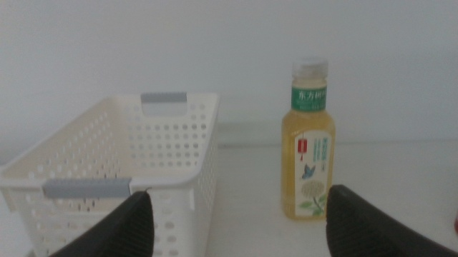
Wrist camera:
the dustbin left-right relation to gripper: left
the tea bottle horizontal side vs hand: right
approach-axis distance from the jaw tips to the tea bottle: 0.242m
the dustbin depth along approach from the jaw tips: 0.361m
